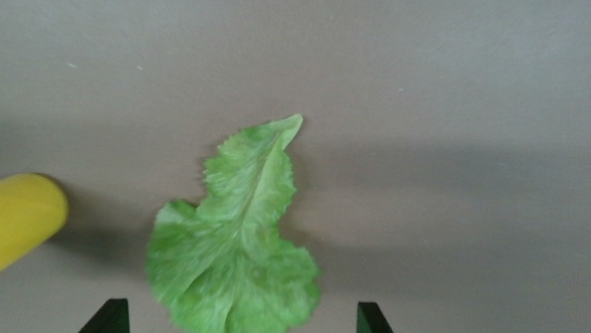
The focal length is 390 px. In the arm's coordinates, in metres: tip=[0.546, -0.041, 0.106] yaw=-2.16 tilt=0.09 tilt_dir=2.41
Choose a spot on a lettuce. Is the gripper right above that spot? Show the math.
Lettuce: at (233, 247)
Spot straight below the gripper: (255, 235)
Offset right in the picture ≈ -0.015 m
Offset up in the picture ≈ -0.014 m
Picture right, in the arm's axes = (cos(yaw), sin(yaw)) = (cos(-2.16), sin(-2.16)) = (-0.556, -0.831)
Picture up, in the arm's axes = (-sin(yaw), cos(yaw)) = (0.831, -0.556)
Move = offset right · picture right + offset up · picture up = -0.015 · (-0.556, -0.831) + (-0.014) · (0.831, -0.556) = (-0.003, 0.020) m
Goal = tip + move = (0.546, -0.041) + (-0.003, 0.020) = (0.543, -0.021) m
Length of the move = √((-0.003)² + 0.020²) = 0.02022 m
Lined up (within 0.02 m)? 0.02022 ≥ 0.02, so no
